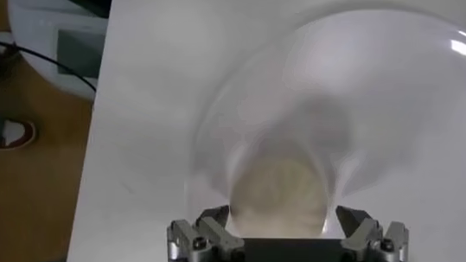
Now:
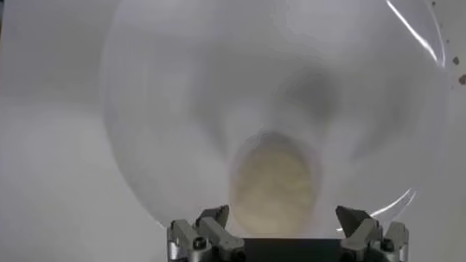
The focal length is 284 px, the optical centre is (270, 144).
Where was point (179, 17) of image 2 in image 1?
[263, 122]
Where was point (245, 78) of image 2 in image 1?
[333, 180]
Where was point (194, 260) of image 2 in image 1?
on the gripper
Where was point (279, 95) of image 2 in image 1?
[370, 197]
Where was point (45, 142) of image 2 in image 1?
[123, 251]
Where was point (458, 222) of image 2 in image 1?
out of view
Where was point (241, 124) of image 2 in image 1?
[329, 230]
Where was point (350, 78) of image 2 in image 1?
[449, 176]
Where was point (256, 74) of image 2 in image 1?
[344, 176]
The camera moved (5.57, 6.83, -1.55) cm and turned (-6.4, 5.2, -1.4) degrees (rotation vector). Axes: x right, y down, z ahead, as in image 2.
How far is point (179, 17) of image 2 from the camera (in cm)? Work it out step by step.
Match in image 1: (263, 122)
Lens distortion: small
Without the rotation = (263, 122) rotated by (6.4, -5.2, 1.4) degrees = (238, 89)
Disparity in y = 89 - 17 = 72 px
Pixels from centre = 89 - 144 = -55 px
Depth = (focal length × move down - pixels from centre × move ahead) / disparity = (284 × 6.83 - (-55) × (-1.55)) / 72 = (1939.72 - 85.25) / 72 = 1854.47 / 72 = 25.8 cm
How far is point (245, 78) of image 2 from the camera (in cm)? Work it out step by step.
Match in image 1: (333, 180)
Lens distortion: small
Without the rotation = (333, 180) rotated by (6.4, -5.2, 1.4) degrees = (306, 149)
Disparity in y = 149 - 78 = 71 px
Pixels from centre = 149 - 144 = 5 px
Depth = (focal length × move down - pixels from centre × move ahead) / disparity = (284 × 6.83 - 5 × (-1.55)) / 71 = (1939.72 - (-7.75)) / 71 = 1947.47 / 71 = 27.4 cm
